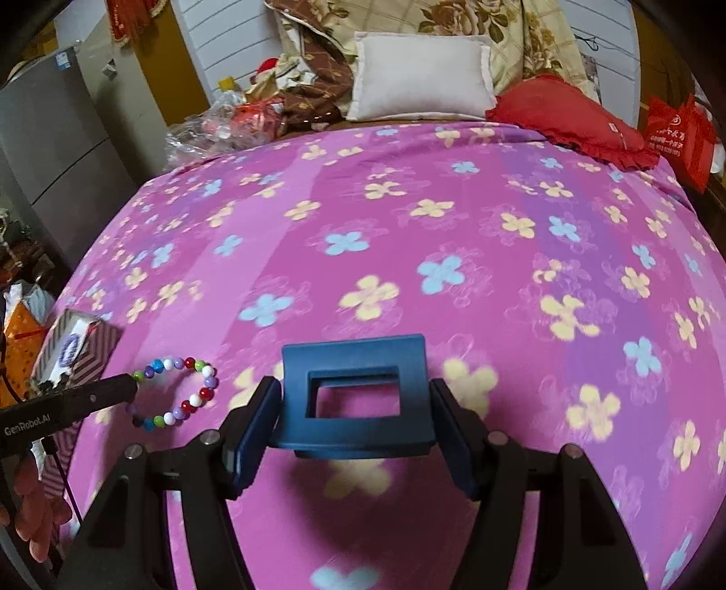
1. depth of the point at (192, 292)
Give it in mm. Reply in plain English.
Looks like 260 mm.
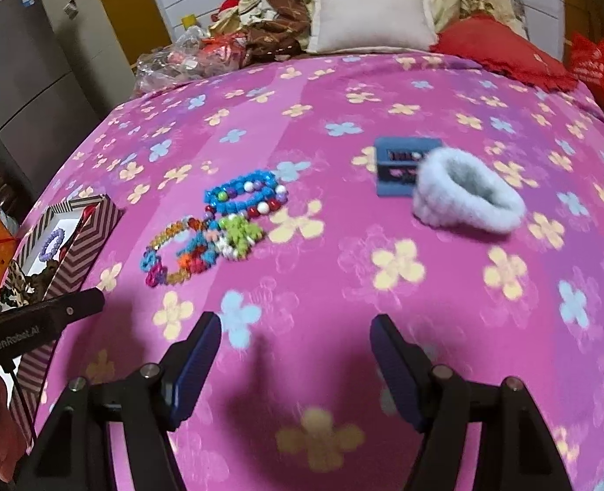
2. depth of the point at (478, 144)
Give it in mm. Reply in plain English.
Looks like 233 mm.
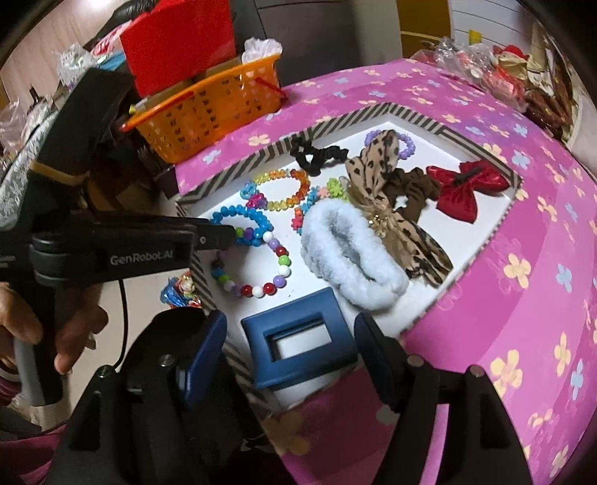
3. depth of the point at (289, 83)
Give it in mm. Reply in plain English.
Looks like 944 mm.
